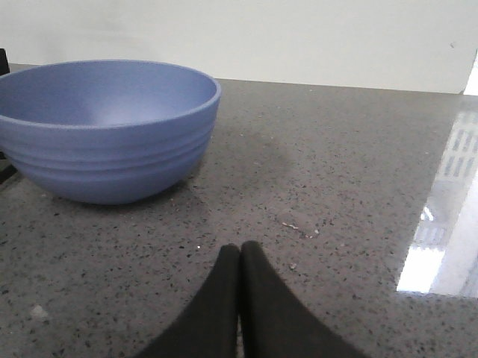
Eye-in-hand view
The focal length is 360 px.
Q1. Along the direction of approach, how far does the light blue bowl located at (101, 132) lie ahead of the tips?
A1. 8.0 cm

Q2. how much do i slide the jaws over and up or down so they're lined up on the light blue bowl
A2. Left by 6.9 cm and up by 2.5 cm

